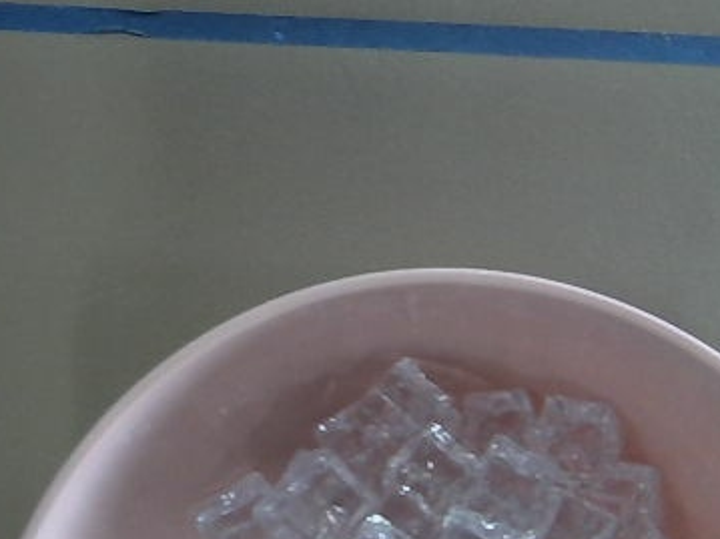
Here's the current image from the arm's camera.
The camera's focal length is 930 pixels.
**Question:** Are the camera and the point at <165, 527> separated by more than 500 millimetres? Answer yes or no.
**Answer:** no

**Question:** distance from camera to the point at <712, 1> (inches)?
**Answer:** 12.7 inches

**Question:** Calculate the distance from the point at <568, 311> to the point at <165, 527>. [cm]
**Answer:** 12.6 centimetres

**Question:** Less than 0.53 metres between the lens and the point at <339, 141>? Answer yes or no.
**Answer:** yes

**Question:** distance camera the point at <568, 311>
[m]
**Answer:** 0.211 metres

